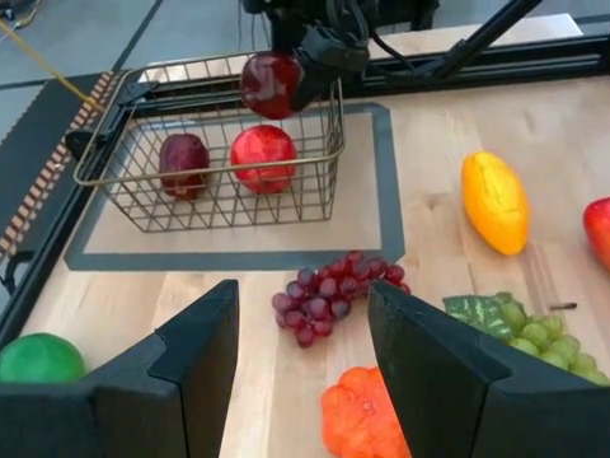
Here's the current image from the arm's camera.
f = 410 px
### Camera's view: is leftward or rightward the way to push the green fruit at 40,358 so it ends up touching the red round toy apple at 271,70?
rightward

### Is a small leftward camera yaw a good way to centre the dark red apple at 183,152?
yes

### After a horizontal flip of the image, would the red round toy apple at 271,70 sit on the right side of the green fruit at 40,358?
no

